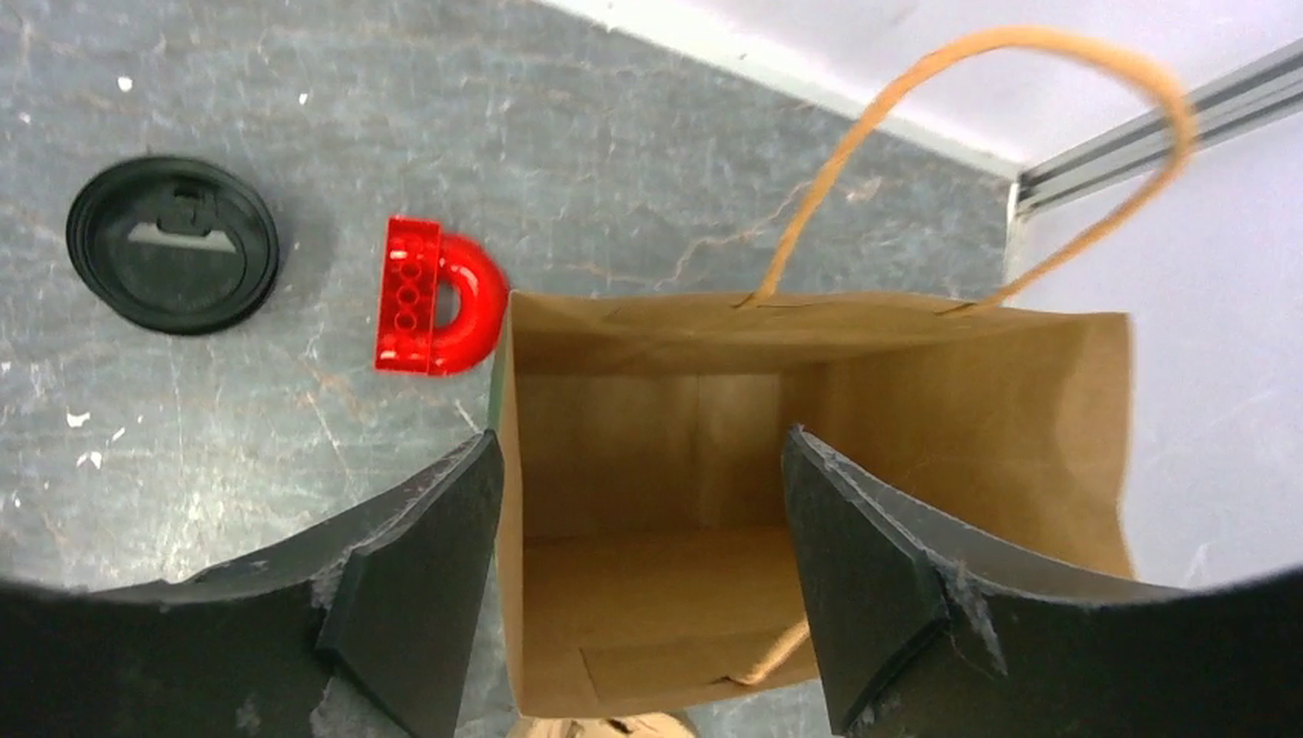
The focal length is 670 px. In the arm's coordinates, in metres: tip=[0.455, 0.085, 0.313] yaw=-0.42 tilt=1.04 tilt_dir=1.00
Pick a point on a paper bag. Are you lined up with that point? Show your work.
Paper bag: at (970, 395)
Spot straight below the gripper: (531, 454)
Error right in the image ≈ 0.174 m
Error up in the image ≈ 0.024 m
Image right, in the arm's axes = (cos(yaw), sin(yaw)) = (cos(-0.42), sin(-0.42)) = (0.913, -0.408)
Image up, in the arm's axes = (-sin(yaw), cos(yaw)) = (0.408, 0.913)
Move = error right · image right + error up · image up = 0.174 · (0.913, -0.408) + 0.024 · (0.408, 0.913) = (0.169, -0.049) m
Target = tip + move = (0.455, 0.085) + (0.169, -0.049) = (0.624, 0.036) m
Length of the move = √(0.169² + (-0.049)²) = 0.176 m
Lined up (within 0.02 m)? 0.176 ≥ 0.02, so no
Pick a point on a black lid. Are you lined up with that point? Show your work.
Black lid: at (174, 249)
Spot straight below the gripper: (531, 454)
Error right in the image ≈ -0.198 m
Error up in the image ≈ 0.109 m
Image right, in the arm's axes = (cos(yaw), sin(yaw)) = (cos(-0.42), sin(-0.42)) = (0.913, -0.408)
Image up, in the arm's axes = (-sin(yaw), cos(yaw)) = (0.408, 0.913)
Move = error right · image right + error up · image up = -0.198 · (0.913, -0.408) + 0.109 · (0.408, 0.913) = (-0.136, 0.180) m
Target = tip + move = (0.455, 0.085) + (-0.136, 0.180) = (0.319, 0.265) m
Length of the move = √((-0.136)² + 0.180²) = 0.226 m
Lined up (within 0.02 m)? 0.226 ≥ 0.02, so no
